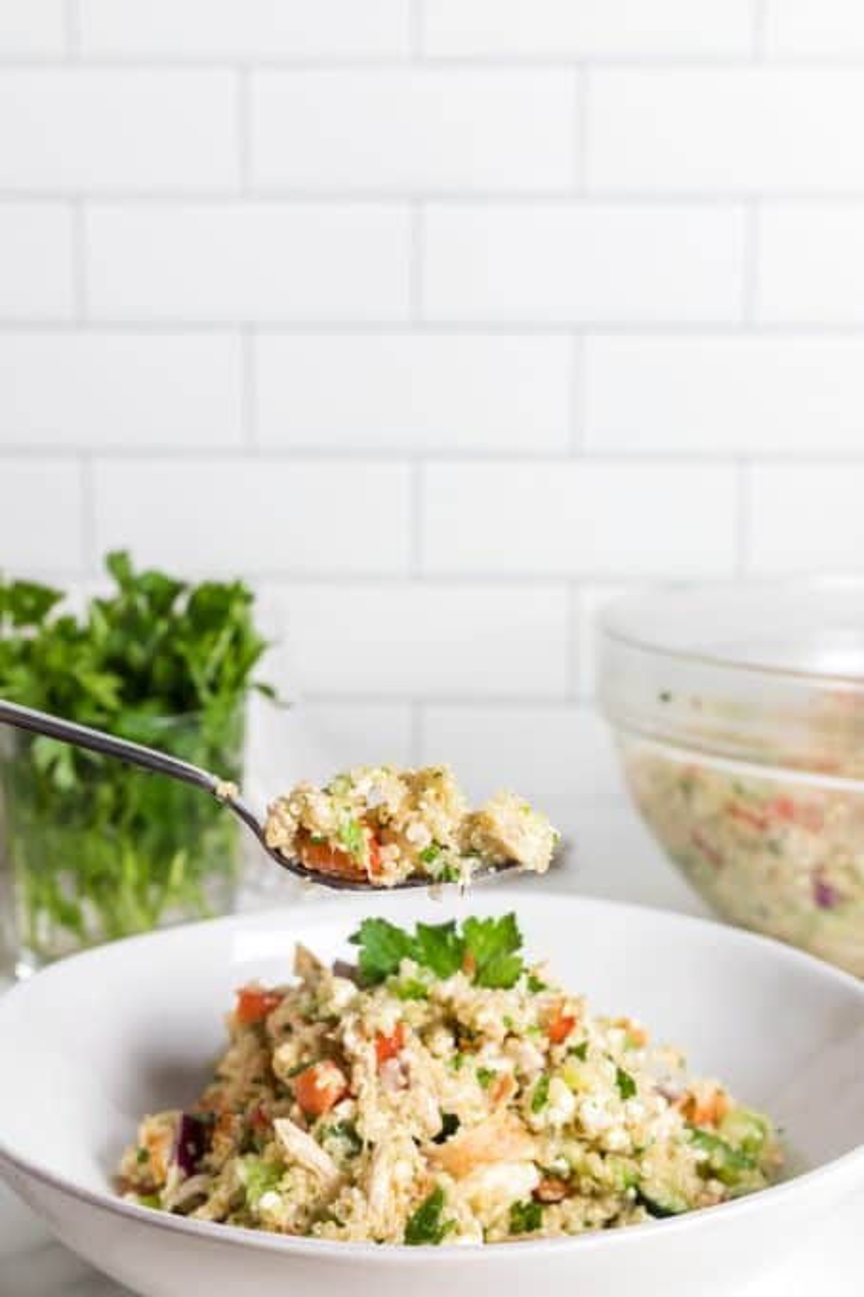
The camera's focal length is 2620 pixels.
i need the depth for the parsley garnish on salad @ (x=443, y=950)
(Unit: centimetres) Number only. 65.5
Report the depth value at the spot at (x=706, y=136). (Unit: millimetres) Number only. 909
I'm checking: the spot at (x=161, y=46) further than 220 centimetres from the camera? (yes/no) no
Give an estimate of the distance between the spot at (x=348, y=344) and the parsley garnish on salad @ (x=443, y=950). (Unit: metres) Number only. 0.334
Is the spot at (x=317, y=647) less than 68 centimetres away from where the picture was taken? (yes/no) no
